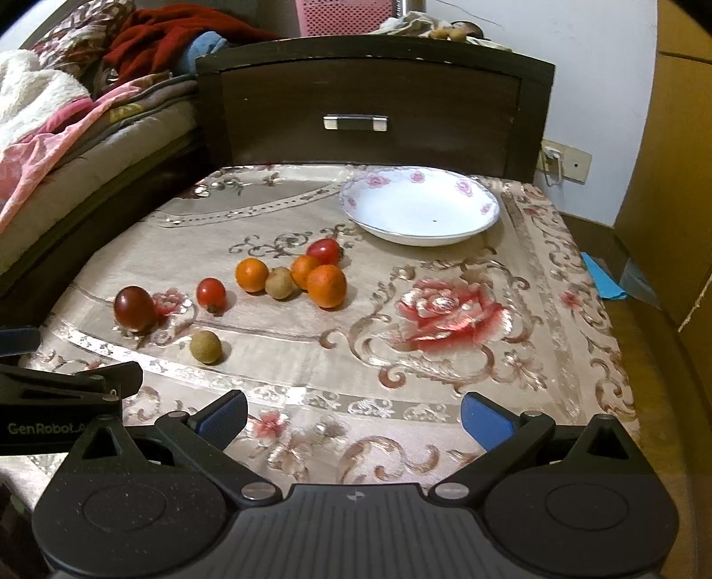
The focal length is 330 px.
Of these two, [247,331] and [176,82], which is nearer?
[247,331]

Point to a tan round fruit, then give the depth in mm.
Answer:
[205, 347], 231 mm

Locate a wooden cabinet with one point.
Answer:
(667, 156)

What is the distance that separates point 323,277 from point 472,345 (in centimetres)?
12.9

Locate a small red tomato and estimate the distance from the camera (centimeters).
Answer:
[211, 293], 26.7 centimeters

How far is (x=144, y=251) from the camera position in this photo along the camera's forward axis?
1.115 feet

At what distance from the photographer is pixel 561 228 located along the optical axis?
14.16 inches

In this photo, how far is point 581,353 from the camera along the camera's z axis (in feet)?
0.739

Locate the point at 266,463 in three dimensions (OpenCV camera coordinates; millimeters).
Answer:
(-57, 92, 183)

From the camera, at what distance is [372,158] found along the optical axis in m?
0.458

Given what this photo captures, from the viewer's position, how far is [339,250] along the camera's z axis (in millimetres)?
307

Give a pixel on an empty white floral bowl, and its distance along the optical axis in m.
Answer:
(420,205), 0.384 m

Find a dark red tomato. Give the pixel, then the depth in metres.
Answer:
(134, 308), 0.241 metres

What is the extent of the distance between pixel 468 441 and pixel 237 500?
17.0 cm

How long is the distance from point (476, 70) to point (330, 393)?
0.433m

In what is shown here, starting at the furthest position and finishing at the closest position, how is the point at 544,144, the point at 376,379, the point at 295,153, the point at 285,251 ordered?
1. the point at 544,144
2. the point at 295,153
3. the point at 285,251
4. the point at 376,379

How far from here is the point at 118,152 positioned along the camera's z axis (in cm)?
31.6

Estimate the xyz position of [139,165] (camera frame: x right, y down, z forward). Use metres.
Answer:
(-0.326, -0.222, 0.373)

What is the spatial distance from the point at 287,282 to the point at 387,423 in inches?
5.76

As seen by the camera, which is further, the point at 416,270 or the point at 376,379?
the point at 416,270

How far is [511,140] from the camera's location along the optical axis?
0.388 m

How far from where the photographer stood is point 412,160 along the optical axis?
1.466 ft
